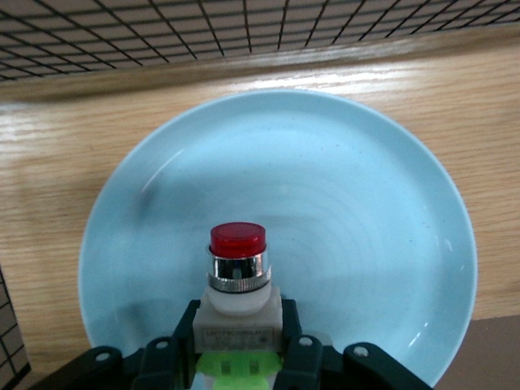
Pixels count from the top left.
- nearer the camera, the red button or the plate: The red button
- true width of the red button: 2.3 cm
